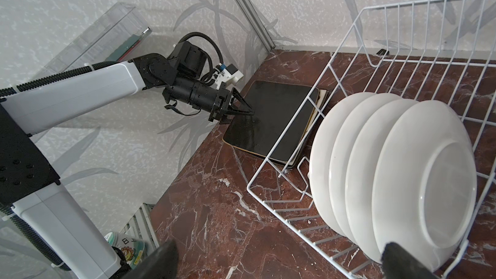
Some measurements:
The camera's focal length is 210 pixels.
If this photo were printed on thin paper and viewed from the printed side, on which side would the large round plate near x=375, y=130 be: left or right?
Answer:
right
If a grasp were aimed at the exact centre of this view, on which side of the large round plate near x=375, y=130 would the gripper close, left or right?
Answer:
left
